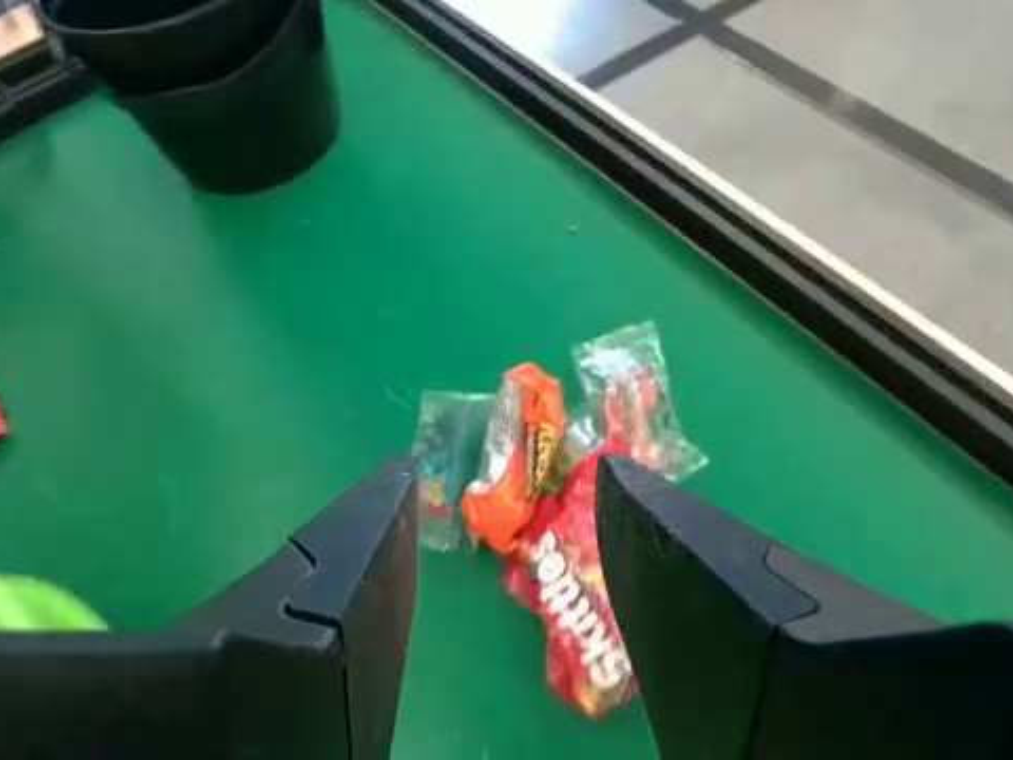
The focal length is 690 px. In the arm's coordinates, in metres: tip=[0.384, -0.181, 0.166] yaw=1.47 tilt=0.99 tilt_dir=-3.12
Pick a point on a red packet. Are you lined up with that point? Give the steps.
Red packet: pixel (581, 609)
Where the gripper would land if lowered vertically: (572, 691)
Offset right in the picture ≈ 0.006 m
Offset up in the picture ≈ 0.025 m
Picture right, in the arm's axes = (cos(yaw), sin(yaw)) = (cos(1.47), sin(1.47)) = (0.101, 0.995)
Picture up, in the arm's axes = (-sin(yaw), cos(yaw)) = (-0.995, 0.101)
Move = offset right * picture right + offset up * picture up = 0.006 * (0.101, 0.995) + 0.025 * (-0.995, 0.101) = (-0.024, 0.008) m
New position = tip + move = (0.384, -0.181) + (-0.024, 0.008) = (0.360, -0.173) m
Length of the move = sqrt((-0.024)^2 + 0.008^2) = 0.025 m
Lined up (within 0.02 m)? 0.025 >= 0.02, so no
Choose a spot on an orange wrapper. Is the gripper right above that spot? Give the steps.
Orange wrapper: pixel (522, 473)
Where the gripper would land if lowered vertically: (572, 691)
Offset right in the picture ≈ -0.012 m
Offset up in the picture ≈ 0.076 m
Picture right, in the arm's axes = (cos(yaw), sin(yaw)) = (cos(1.47), sin(1.47)) = (0.101, 0.995)
Picture up, in the arm's axes = (-sin(yaw), cos(yaw)) = (-0.995, 0.101)
Move = offset right * picture right + offset up * picture up = -0.012 * (0.101, 0.995) + 0.076 * (-0.995, 0.101) = (-0.077, -0.004) m
New position = tip + move = (0.384, -0.181) + (-0.077, -0.004) = (0.307, -0.185) m
Length of the move = sqrt((-0.077)^2 + (-0.004)^2) = 0.077 m
Lined up (within 0.02 m)? 0.077 >= 0.02, so no
